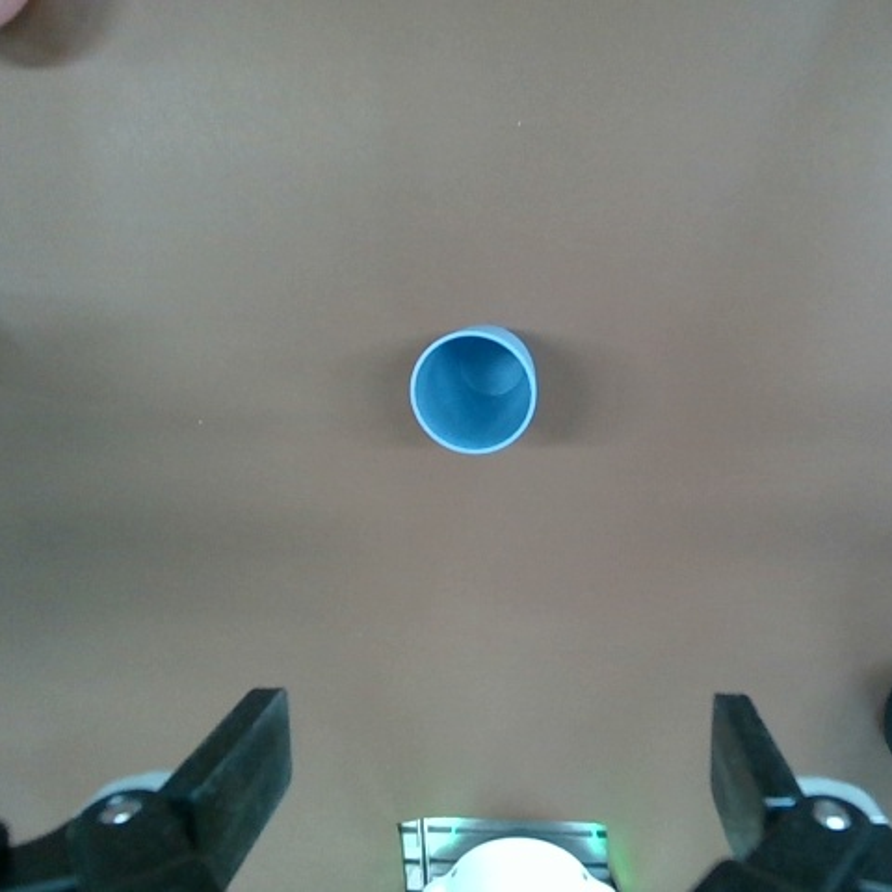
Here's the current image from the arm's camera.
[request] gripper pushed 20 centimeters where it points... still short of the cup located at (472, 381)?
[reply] yes
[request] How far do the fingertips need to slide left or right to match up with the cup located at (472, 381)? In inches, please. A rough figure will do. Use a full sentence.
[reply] The lateral offset of the cup located at (472, 381) from the gripper fingertips is 2 inches left.
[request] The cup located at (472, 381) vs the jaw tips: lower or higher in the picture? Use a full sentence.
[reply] The cup located at (472, 381) is higher in the picture.
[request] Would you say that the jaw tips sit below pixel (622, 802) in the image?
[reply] No.
